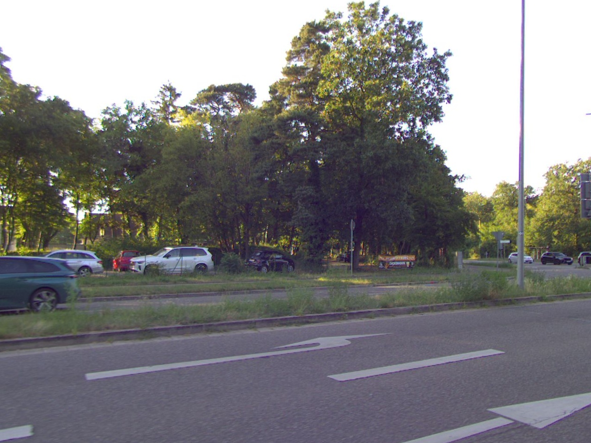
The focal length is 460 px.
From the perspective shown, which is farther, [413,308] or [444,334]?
[413,308]

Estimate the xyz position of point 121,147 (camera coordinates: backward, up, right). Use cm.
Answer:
(-4125, 641, -1578)

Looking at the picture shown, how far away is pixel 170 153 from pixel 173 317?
89.3 ft

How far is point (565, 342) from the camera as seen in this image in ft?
23.2

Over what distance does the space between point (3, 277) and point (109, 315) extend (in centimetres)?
518

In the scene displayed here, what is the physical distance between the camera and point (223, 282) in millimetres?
18509

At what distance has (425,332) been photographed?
772 centimetres

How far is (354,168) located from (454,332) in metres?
21.6

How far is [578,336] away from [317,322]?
14.2ft

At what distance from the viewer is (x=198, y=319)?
7743 mm

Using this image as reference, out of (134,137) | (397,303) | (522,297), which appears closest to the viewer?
(397,303)

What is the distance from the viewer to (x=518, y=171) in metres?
14.1

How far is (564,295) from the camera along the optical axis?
13590 mm

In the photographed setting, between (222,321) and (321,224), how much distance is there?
2338 cm

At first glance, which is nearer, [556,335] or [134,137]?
[556,335]

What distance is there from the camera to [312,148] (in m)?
28.9

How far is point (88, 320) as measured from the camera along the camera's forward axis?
23.3ft

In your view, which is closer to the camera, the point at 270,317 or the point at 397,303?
the point at 270,317

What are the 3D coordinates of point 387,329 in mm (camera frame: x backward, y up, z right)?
(-7938, -1798, 1580)

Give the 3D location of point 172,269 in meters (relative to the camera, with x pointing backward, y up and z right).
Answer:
(-26.03, -2.64, -7.10)

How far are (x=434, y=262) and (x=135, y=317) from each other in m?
33.3

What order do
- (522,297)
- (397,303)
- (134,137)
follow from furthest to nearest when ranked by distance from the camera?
(134,137) → (522,297) → (397,303)

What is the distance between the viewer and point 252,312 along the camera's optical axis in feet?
28.0
